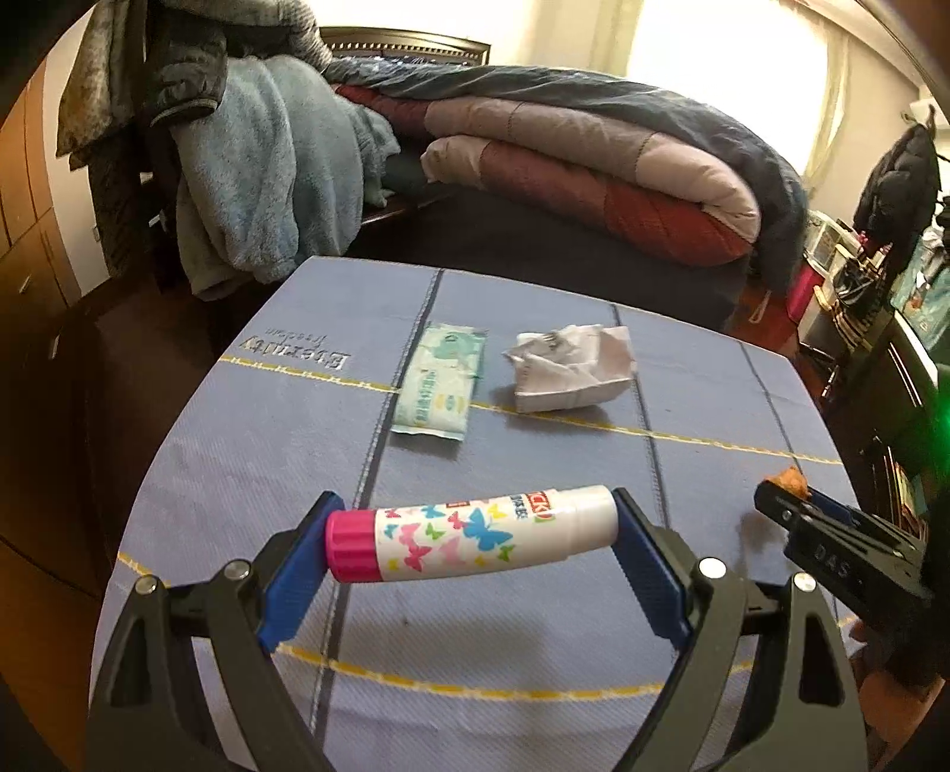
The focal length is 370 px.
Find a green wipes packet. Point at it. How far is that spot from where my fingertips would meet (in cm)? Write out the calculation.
Where the fingertips would meet: pixel (476, 489), depth ≈ 13.1 cm
Green wipes packet: pixel (433, 400), depth ≈ 20.4 cm
Forward = object depth - fingertip depth = 20.4 - 13.1 = 7.3 cm
Right of the fingertips ≈ -2.4 cm
Down from the fingertips ≈ -3.1 cm
Total distance = √(forward² + right² + down²) = √(7.3² + (-2.4)² + (-3.1)²) = 8.3 cm
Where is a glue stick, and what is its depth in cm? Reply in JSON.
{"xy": [542, 526], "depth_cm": 9.7}
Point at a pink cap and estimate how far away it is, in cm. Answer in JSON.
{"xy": [351, 532], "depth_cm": 9.3}
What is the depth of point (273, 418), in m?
0.195
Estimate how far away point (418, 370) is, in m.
0.218
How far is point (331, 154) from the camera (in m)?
0.406
